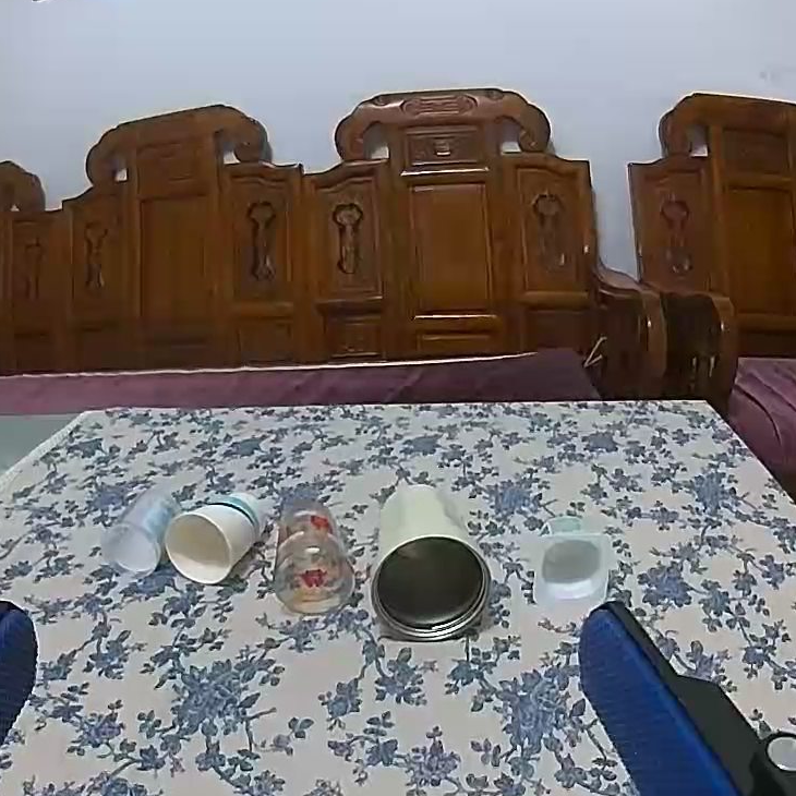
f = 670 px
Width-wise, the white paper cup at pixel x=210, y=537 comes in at 2.4 in.
